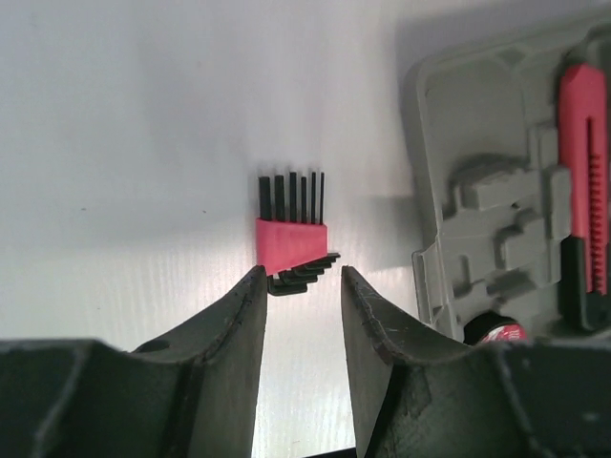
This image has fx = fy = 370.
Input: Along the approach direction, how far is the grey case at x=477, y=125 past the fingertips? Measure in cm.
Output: Approx. 8.2 cm.
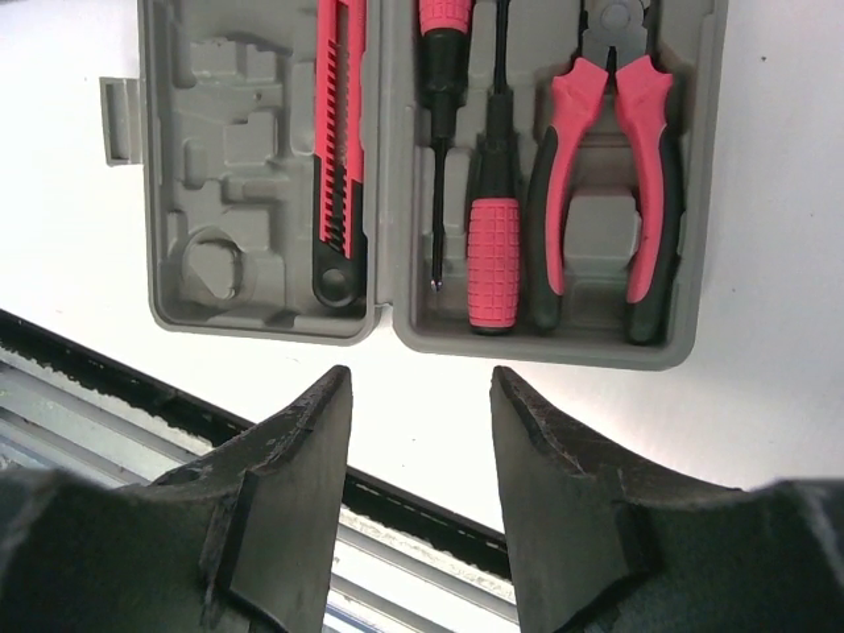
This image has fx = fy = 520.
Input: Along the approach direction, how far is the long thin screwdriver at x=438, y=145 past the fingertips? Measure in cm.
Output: Approx. 11.5 cm.
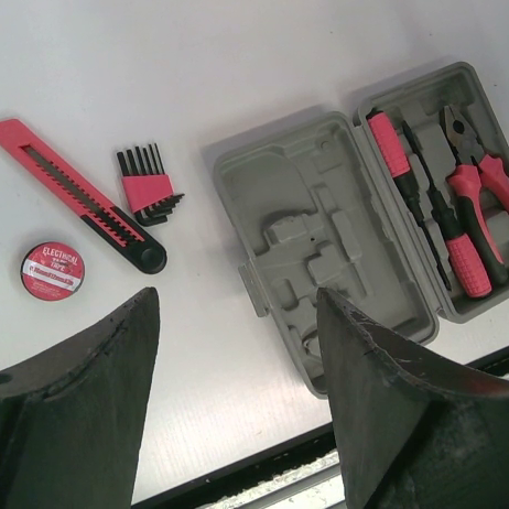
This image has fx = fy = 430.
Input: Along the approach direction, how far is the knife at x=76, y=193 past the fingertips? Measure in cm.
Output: Approx. 14.9 cm.
